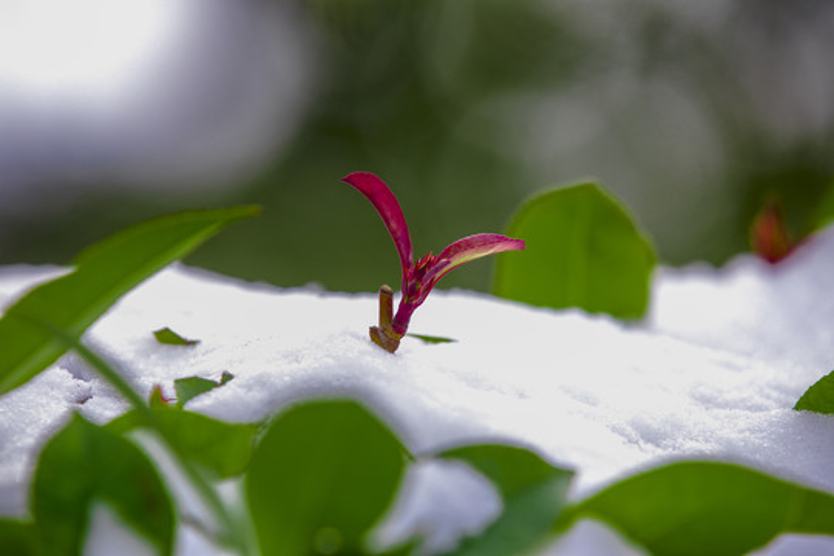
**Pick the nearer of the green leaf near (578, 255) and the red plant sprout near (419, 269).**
The red plant sprout

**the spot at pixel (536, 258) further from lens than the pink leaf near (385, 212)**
Yes

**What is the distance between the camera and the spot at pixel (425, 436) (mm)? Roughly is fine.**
Approximately 177 millimeters

